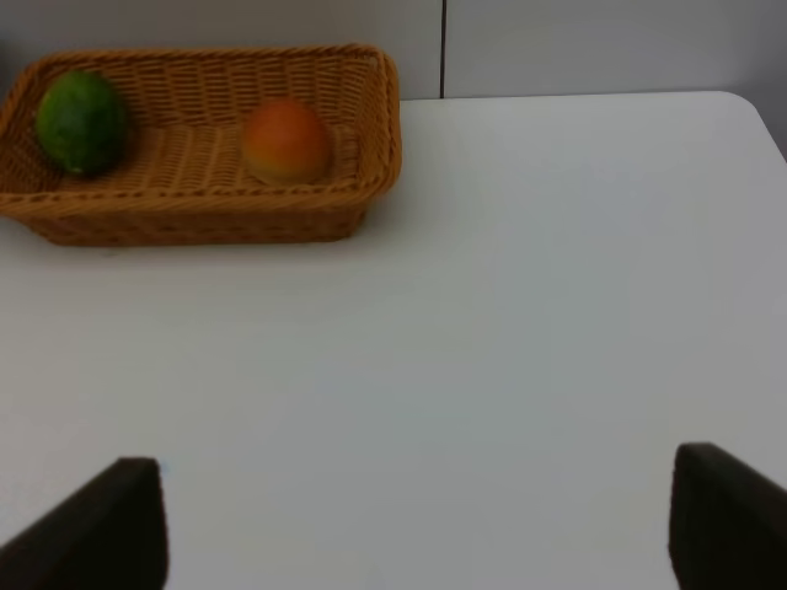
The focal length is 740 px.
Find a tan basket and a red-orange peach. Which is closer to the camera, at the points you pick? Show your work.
Tan basket: pixel (230, 205), depth ≈ 48.2 cm
Red-orange peach: pixel (285, 140), depth ≈ 54.1 cm
Compare the depths: 48.2 < 54.1
Answer: tan basket
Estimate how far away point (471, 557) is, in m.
0.375
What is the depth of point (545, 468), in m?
0.408
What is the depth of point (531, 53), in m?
0.641
